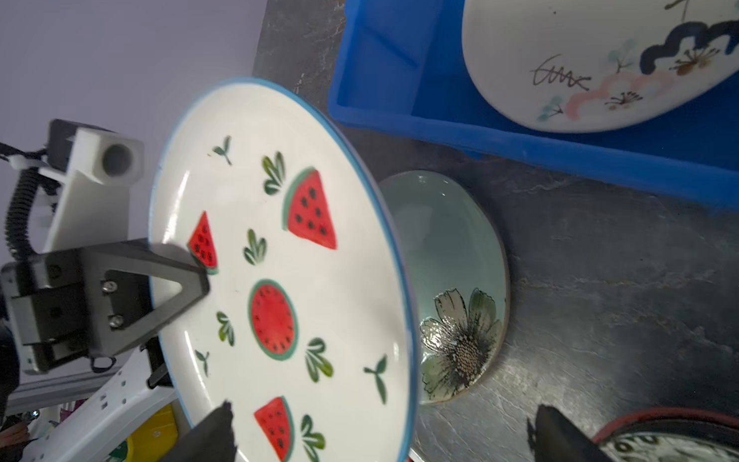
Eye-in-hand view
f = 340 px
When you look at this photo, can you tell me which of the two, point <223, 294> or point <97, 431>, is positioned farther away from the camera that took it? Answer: Point <97, 431>
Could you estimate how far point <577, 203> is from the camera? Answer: About 9.3 inches
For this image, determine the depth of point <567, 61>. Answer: About 9.1 inches
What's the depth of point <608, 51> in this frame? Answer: About 8.5 inches
